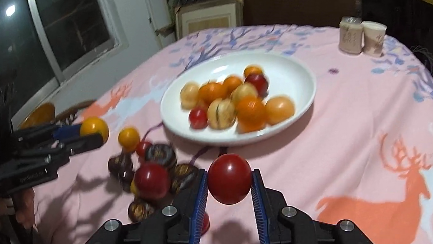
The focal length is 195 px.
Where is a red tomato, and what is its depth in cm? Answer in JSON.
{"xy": [229, 182], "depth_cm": 10.4}
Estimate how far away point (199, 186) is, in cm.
9.6
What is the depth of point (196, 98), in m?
0.312
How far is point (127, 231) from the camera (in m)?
0.062
